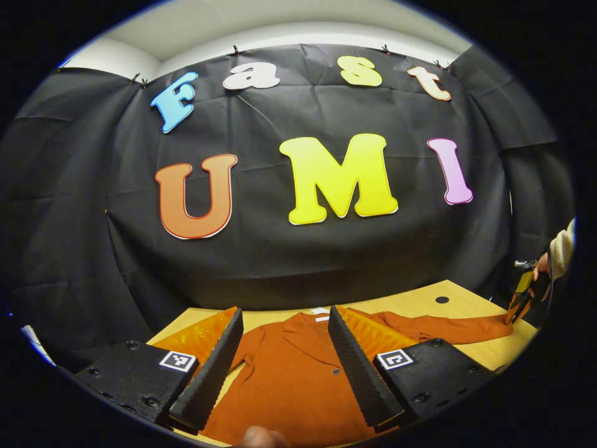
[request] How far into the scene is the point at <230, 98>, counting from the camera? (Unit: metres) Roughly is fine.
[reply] 0.60 metres
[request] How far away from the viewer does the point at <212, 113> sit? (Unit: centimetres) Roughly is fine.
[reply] 60 centimetres
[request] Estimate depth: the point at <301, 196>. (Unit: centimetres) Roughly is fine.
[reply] 58 centimetres
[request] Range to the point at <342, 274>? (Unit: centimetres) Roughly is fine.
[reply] 61 centimetres
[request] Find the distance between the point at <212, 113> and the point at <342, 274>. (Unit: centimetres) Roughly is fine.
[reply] 81 centimetres
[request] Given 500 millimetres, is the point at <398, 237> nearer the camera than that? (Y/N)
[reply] N
